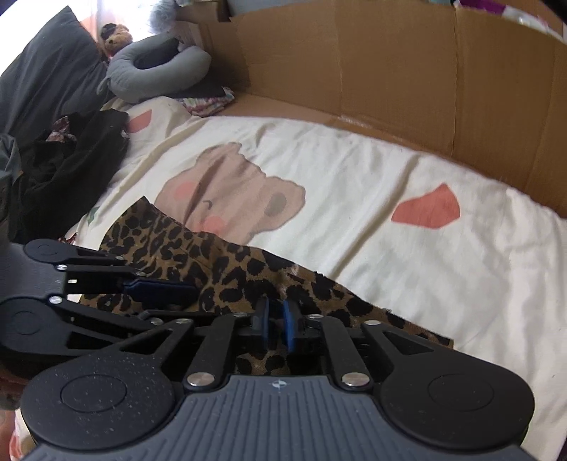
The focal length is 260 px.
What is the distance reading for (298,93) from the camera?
448 mm

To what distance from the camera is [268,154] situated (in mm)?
321

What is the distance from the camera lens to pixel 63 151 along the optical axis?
1.114 feet

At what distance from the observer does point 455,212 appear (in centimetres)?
20.9

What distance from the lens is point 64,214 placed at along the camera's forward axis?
1.061ft

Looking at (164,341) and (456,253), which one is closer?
(164,341)

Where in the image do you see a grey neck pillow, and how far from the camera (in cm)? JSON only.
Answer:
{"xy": [157, 70], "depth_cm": 44.8}

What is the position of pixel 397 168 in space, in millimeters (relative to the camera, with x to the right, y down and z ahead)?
(123, -79, 261)

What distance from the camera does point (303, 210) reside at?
0.25m

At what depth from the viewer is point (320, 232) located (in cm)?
22.7

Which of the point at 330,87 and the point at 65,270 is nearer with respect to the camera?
the point at 65,270

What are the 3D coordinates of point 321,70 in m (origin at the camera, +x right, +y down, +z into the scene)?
(0.061, -0.283, 0.368)

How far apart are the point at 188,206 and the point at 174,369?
243 mm

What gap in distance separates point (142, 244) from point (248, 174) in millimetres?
144

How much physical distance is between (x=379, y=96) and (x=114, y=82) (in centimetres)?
56.1

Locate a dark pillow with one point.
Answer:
[43, 71]

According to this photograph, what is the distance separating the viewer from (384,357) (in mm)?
66

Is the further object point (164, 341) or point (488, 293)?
point (488, 293)

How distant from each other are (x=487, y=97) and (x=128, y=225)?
428mm
